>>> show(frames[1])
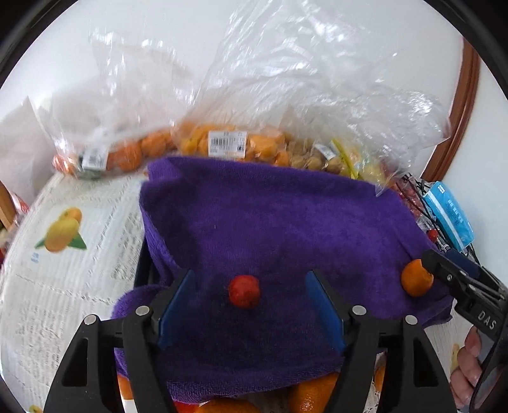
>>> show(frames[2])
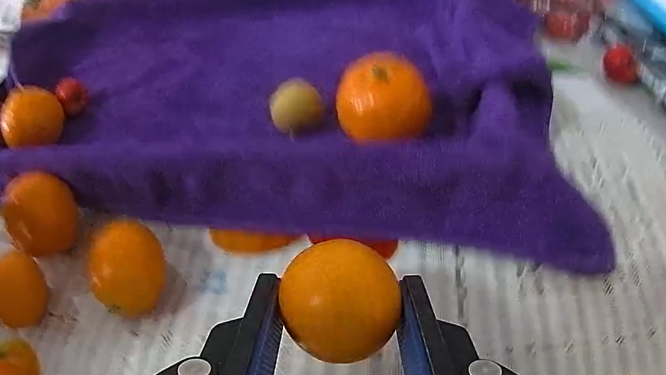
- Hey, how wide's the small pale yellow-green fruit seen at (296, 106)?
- 0.026 m.
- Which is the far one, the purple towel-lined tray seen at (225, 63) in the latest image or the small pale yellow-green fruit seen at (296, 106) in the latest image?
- The purple towel-lined tray.
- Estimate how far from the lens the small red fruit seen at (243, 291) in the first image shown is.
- 0.125 m.
